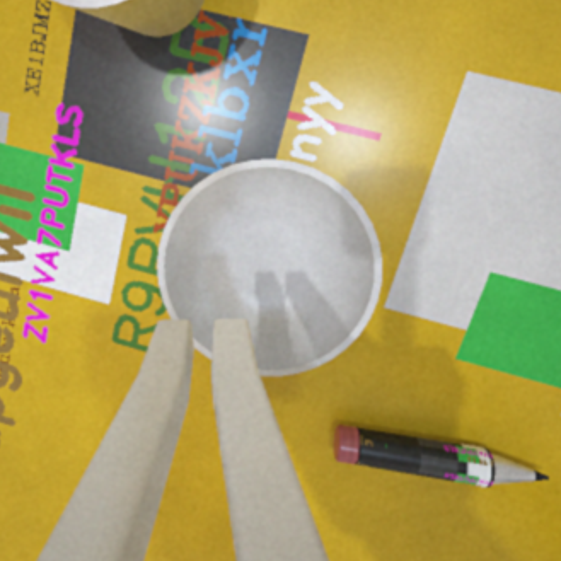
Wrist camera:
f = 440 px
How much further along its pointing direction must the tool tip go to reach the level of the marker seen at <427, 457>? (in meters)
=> Still 0.042 meters.
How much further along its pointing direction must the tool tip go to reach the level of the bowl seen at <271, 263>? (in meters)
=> Still 0.094 meters.
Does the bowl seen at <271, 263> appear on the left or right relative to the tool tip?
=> That's right.
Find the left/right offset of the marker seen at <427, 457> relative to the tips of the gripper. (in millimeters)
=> Roughly 102 millimeters right.
